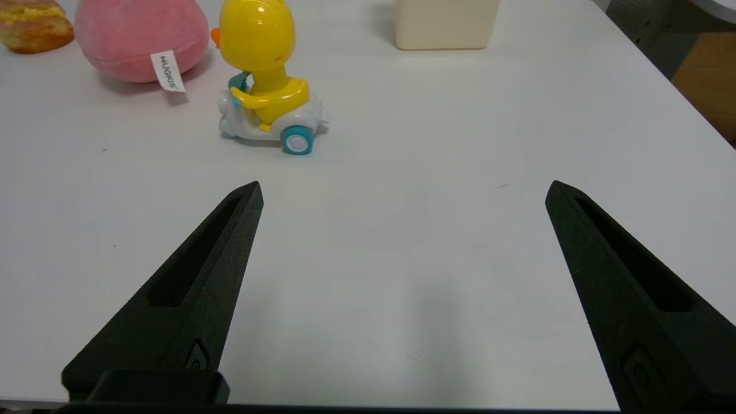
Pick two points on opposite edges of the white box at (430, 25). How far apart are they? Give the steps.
Actual size ≈ 11.1 cm
Edges: (394, 25), (493, 25)
Size in the image = 493 − 394 = 99 px
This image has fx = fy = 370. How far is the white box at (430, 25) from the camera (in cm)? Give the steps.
Distance = focal length × actual size ÷ size in the image = 370 × 11.1 ÷ 99 = 41.5 cm
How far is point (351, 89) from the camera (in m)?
0.38
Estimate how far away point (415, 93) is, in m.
0.37
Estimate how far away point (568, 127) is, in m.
0.33
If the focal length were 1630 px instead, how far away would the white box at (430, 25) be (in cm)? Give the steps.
Distance = focal length × actual size ÷ size in the image = 1630 × 11.1 ÷ 99 = 182.8 cm
